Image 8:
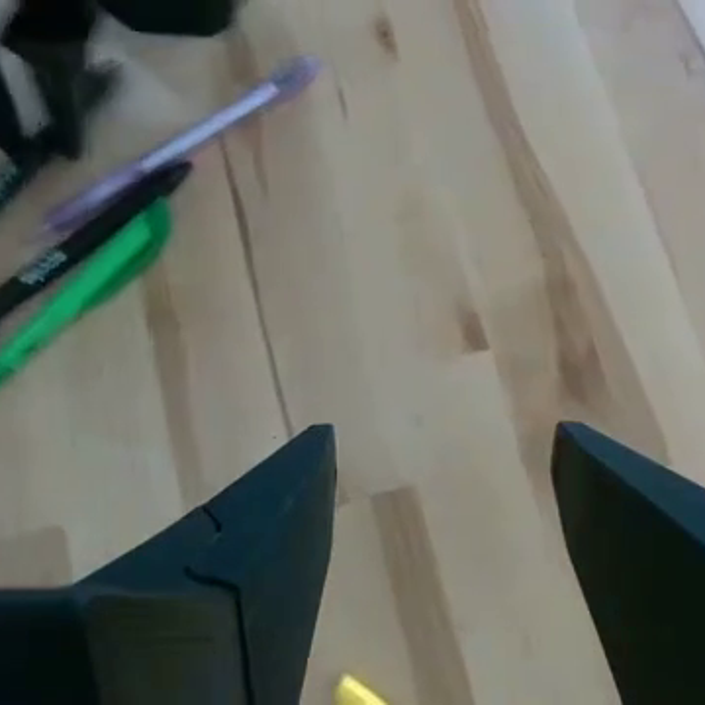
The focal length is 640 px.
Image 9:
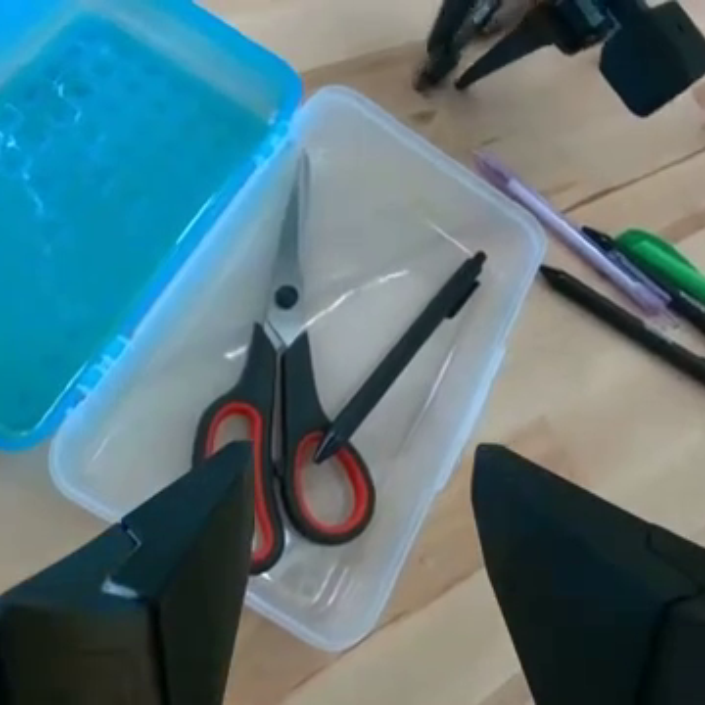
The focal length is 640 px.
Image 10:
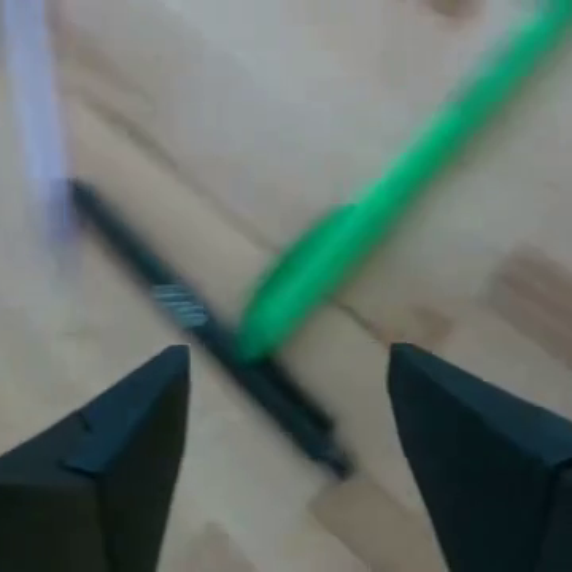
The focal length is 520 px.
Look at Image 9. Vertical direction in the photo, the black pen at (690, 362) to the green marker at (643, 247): up.
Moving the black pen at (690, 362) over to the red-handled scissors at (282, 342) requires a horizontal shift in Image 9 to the left.
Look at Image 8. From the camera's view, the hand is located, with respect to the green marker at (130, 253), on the right.
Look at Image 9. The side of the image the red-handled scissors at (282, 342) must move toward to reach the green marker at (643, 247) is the right.
